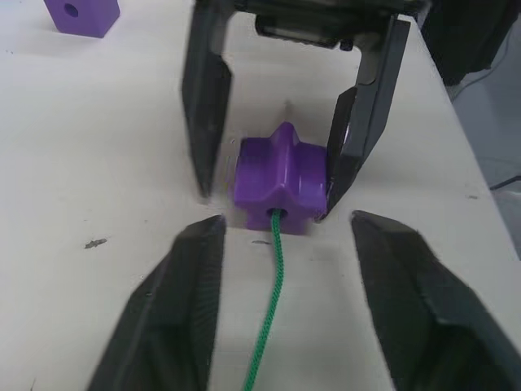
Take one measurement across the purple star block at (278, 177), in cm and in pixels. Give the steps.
True size: about 3.2 cm
Endpoints: (234, 177), (326, 177)
Size in the image = 326 - 234 = 92 px
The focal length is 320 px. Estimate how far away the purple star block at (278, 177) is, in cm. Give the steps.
Distance from the camera = focal length * true size / size in the image = 320 * 3.2 / 92 = 11.1 cm
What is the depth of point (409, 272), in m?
0.064
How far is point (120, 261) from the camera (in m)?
0.112
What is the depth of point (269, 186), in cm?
10.5
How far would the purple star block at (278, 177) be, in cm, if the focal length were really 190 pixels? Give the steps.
Distance from the camera = focal length * true size / size in the image = 190 * 3.2 / 92 = 6.6 cm
